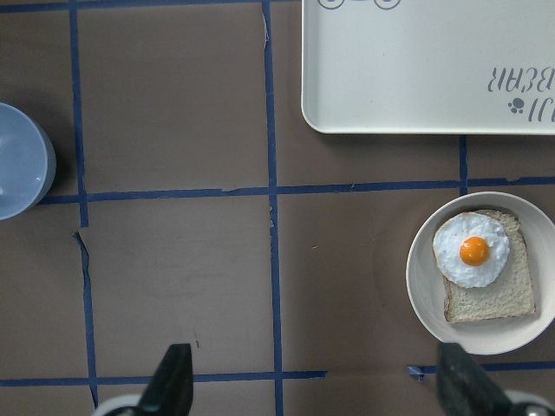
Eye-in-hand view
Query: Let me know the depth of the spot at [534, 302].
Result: 49.8 cm
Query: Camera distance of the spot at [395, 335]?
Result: 51.5 cm
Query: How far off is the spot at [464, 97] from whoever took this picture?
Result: 50.0 cm
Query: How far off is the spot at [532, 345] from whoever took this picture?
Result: 51.5 cm
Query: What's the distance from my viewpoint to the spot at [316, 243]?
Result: 51.1 cm
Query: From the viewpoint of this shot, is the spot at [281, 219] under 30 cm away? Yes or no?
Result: No
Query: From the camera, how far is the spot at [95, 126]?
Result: 50.6 cm
